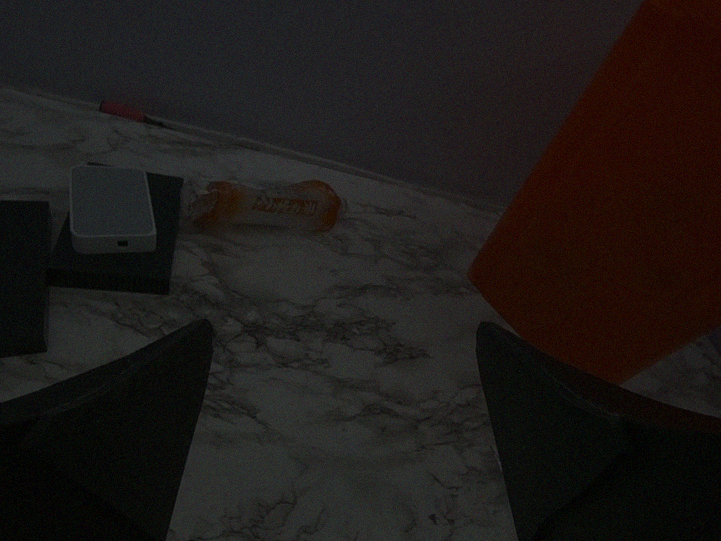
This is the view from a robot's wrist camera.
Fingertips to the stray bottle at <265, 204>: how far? Measured at the fingertips, my distance to the stray bottle at <265, 204> is 36.7 centimeters.
